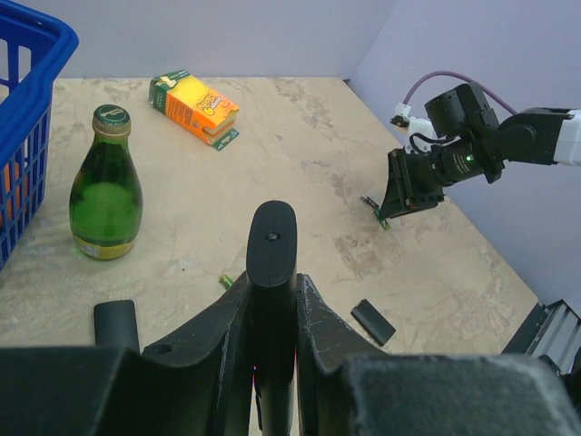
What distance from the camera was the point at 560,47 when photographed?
2.070 ft

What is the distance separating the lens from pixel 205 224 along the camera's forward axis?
0.482 m

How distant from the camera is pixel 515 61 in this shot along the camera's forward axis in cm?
68.5

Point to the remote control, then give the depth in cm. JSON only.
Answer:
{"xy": [271, 245], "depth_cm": 10.4}

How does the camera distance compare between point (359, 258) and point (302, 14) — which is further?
point (302, 14)

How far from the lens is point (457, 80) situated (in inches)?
30.34

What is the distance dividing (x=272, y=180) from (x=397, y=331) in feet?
0.995

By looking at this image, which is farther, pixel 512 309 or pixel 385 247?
pixel 512 309

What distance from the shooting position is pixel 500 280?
0.699 metres

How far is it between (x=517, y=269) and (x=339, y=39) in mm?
656

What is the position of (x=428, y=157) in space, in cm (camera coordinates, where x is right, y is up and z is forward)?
(19.4, 9.2, 51.6)

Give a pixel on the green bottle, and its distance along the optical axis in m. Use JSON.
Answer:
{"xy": [106, 186], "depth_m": 0.318}

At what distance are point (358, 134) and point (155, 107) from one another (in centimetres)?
43.2

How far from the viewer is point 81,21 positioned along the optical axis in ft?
1.600

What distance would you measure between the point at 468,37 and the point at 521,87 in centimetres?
15.4

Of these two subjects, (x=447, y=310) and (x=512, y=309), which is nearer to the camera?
(x=447, y=310)

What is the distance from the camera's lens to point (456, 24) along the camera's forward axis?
2.455 feet

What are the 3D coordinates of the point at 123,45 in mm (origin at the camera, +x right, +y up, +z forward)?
(-271, 273, 547)

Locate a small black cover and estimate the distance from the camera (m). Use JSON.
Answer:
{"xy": [373, 320], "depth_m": 0.499}

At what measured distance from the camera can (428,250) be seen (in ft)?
2.153
